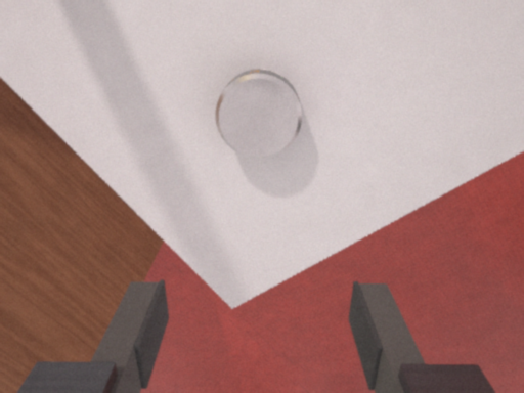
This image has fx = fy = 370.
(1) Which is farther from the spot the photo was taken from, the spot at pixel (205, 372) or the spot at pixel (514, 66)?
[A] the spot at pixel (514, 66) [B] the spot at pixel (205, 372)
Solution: B
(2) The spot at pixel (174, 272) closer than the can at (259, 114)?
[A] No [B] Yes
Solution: A
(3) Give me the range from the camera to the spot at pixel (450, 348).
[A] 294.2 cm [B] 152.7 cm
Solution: B
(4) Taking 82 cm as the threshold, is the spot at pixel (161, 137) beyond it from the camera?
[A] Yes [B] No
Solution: B
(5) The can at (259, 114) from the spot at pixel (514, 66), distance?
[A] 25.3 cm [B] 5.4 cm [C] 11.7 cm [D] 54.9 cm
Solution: A
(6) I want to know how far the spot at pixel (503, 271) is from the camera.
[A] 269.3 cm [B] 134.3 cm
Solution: B
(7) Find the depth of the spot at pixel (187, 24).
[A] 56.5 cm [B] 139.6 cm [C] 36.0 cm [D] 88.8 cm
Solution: C
